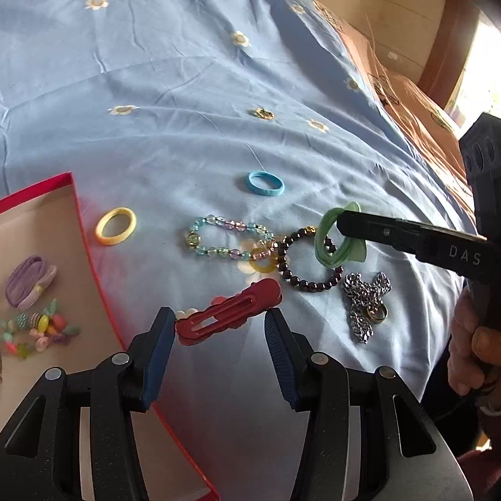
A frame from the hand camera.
Cropping steadily from the right border, which object starts losing pixels first: the green scrunchie or the red clip?
Answer:
the green scrunchie
Which way should the camera turn, right or left, for the green scrunchie to still be visible after whatever is at the centre of the current view has left the frame?
Answer:
right
